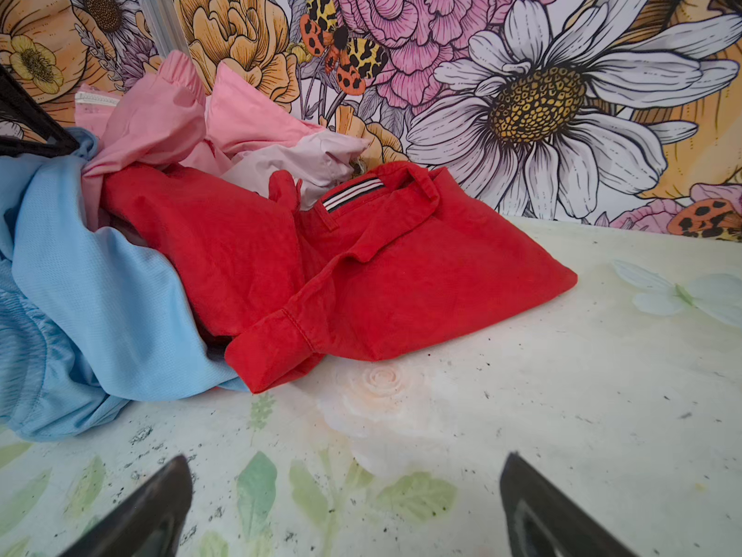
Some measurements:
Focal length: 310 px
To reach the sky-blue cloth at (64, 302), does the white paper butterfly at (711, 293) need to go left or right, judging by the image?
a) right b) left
b

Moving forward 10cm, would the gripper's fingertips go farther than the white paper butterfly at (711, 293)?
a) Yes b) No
b

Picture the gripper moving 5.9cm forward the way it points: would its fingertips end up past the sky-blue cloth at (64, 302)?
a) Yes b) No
b

